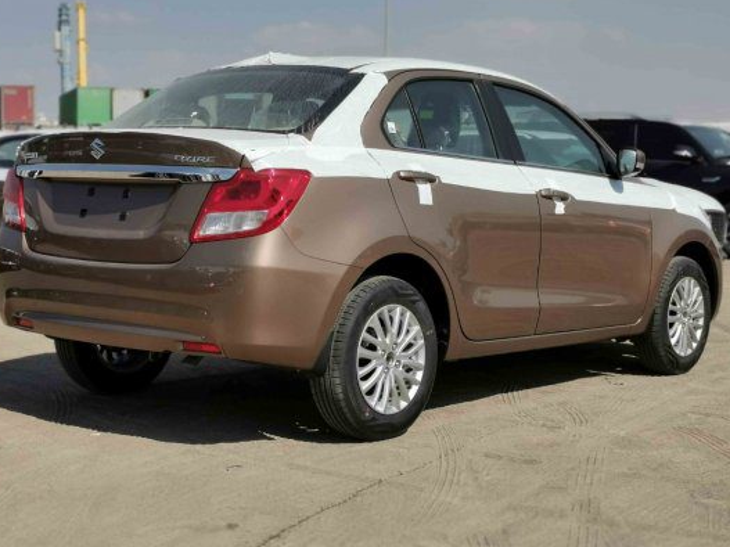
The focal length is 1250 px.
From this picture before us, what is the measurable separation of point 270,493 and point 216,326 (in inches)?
29.1

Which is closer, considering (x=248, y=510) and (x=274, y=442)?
(x=248, y=510)

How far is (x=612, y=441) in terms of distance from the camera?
17.9 feet

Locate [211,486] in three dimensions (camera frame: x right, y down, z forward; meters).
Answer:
(-0.56, 0.78, 4.58)

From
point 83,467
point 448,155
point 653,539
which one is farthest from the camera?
point 448,155

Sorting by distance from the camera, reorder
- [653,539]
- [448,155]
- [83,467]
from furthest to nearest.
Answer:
[448,155], [83,467], [653,539]

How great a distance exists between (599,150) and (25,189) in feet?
10.4

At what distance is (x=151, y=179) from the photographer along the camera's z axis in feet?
16.5

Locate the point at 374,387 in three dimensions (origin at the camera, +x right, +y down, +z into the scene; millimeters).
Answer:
(41, 481, 5291)

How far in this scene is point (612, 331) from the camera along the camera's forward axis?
6.85m

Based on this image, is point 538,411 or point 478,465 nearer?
point 478,465

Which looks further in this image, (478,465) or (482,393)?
(482,393)

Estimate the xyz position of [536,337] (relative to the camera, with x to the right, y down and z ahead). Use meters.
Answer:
(0.86, 0.32, 6.27)

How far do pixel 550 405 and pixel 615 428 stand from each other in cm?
62

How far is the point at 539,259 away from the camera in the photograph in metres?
6.18

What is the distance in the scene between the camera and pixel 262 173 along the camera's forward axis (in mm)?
4859

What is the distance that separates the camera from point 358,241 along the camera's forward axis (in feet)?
16.7

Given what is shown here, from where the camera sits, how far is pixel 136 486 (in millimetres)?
4562

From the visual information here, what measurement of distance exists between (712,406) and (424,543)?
2.86 m

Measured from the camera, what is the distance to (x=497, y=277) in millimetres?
5899

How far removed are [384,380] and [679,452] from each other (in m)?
1.28

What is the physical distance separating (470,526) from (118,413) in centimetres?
237

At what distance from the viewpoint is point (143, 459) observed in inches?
197
